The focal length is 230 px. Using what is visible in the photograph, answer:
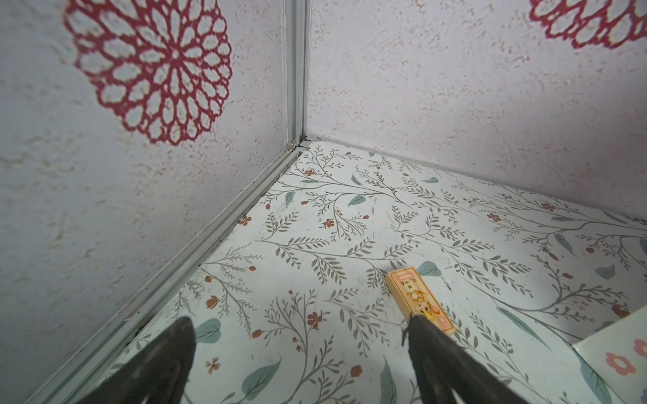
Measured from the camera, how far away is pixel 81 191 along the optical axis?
187mm

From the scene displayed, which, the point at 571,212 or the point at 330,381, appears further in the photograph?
the point at 571,212

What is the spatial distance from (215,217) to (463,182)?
38.6 cm

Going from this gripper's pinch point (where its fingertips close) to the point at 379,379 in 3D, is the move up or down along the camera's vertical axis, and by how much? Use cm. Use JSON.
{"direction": "down", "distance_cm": 7.8}

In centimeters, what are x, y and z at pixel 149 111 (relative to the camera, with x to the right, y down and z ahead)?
(-15.0, -8.1, 21.8)

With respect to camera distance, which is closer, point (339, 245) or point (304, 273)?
point (304, 273)

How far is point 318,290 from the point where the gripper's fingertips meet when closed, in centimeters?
13.5

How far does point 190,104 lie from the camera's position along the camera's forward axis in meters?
0.258

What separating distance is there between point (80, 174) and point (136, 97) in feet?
0.253

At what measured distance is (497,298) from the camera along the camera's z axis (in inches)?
8.64

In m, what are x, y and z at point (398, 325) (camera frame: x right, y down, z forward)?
(0.084, 0.105, 0.201)

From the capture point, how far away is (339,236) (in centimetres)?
27.5

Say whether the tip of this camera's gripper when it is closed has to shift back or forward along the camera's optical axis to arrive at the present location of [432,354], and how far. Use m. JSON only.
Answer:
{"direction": "back", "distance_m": 0.023}

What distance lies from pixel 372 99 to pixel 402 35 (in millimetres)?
95

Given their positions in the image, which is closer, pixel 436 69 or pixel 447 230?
pixel 447 230

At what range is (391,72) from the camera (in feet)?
1.226

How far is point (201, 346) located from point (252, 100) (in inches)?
12.11

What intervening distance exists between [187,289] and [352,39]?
412 mm

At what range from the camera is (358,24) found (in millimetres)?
358

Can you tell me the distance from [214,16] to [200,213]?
224 millimetres

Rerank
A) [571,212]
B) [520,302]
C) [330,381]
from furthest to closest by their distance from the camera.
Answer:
[571,212] > [520,302] > [330,381]

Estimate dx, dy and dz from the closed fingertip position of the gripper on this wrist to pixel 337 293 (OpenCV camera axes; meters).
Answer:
(0.033, 0.035, 0.128)

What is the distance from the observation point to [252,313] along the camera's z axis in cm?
20.8

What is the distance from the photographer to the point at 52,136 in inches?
6.41

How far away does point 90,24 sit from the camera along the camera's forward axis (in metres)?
0.165

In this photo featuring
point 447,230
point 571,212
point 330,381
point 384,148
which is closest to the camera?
point 330,381

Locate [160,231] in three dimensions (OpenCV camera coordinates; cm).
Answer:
(-16.9, 3.5, 26.7)
